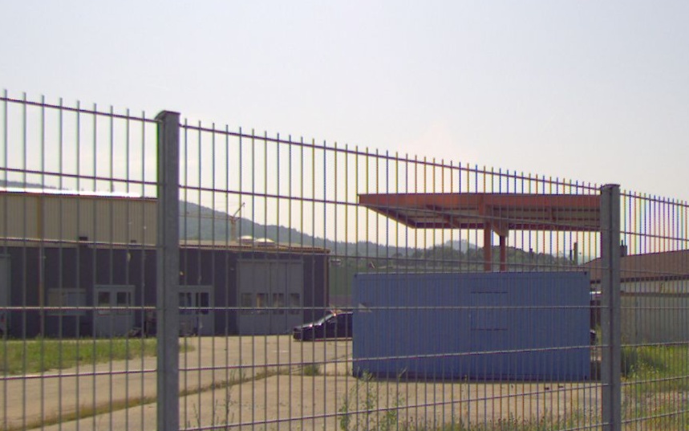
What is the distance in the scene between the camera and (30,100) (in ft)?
8.24

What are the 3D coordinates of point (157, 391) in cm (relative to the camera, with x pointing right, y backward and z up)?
(-394, -1696, -361)

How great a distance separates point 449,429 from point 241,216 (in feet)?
25.7

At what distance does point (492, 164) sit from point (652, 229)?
1.40 m

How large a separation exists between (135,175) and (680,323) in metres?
31.1

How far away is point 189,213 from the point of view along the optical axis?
270 centimetres

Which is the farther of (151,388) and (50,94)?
(151,388)

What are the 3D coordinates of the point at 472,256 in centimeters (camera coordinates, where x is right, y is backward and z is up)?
(59, -357, -18)

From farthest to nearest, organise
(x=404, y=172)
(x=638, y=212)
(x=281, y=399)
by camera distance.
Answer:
1. (x=281, y=399)
2. (x=638, y=212)
3. (x=404, y=172)

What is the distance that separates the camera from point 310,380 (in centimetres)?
1891

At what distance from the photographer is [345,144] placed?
3188mm

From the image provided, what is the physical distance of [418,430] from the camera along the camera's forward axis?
987cm

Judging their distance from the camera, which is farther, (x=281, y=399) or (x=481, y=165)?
(x=281, y=399)

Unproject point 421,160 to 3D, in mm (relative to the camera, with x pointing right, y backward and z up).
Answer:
(343, -3530, 228)

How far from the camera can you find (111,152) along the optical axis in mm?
2558

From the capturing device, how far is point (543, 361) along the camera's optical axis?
1906cm

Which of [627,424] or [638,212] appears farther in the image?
[627,424]

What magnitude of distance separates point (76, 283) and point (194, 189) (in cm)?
4855

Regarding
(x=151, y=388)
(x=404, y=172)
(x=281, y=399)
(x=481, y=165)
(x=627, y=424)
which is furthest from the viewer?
(x=151, y=388)

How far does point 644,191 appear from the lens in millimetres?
4304

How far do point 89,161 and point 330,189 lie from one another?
0.93 metres

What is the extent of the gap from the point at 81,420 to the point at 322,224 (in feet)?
35.2

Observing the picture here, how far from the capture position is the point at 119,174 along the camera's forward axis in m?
2.65
